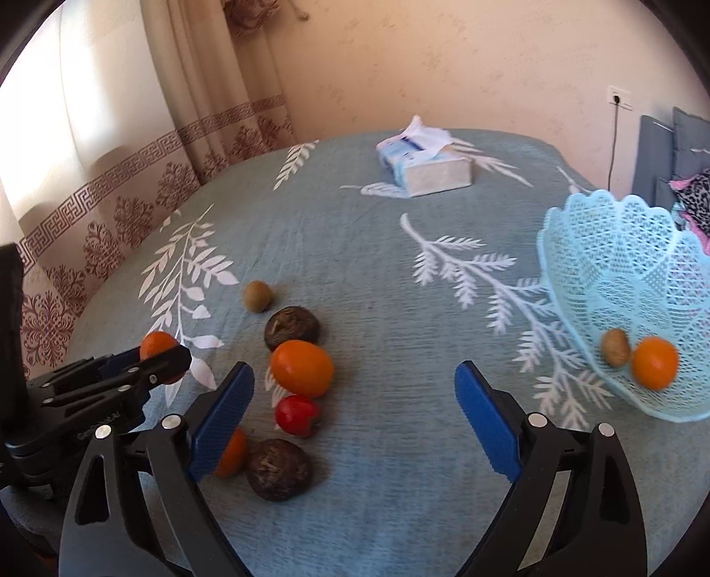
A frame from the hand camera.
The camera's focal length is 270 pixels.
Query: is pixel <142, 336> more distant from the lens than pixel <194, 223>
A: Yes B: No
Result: B
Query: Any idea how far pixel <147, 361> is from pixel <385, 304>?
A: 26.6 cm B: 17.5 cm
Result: B
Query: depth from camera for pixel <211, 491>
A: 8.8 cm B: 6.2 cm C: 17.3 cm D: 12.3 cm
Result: D
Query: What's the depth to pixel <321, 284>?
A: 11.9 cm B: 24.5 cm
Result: B
